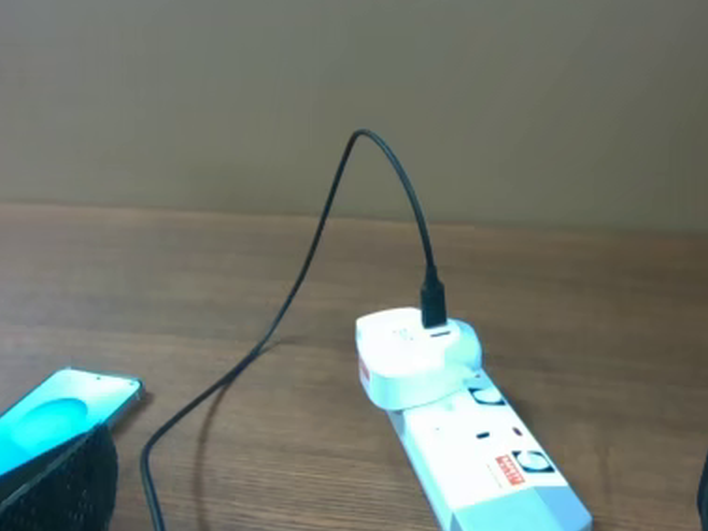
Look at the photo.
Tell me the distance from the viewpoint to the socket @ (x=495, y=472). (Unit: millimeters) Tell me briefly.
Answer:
The range from the camera to the socket @ (x=495, y=472) is 304 millimeters.
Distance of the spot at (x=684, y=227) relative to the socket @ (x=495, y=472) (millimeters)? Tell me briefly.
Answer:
The 3D distance between the socket @ (x=495, y=472) and the spot at (x=684, y=227) comes to 421 millimeters.
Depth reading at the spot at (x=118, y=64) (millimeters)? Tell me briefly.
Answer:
Relative to the camera, the spot at (x=118, y=64) sits at a depth of 638 millimeters.
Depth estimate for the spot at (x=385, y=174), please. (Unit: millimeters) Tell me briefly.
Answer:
The distance from the camera to the spot at (x=385, y=174) is 635 millimeters.
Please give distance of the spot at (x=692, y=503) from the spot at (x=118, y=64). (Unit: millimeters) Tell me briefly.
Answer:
The distance separating the spot at (x=692, y=503) and the spot at (x=118, y=64) is roughly 629 millimeters.
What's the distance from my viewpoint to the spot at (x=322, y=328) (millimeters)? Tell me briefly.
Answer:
The z-distance from the camera to the spot at (x=322, y=328) is 475 millimeters.
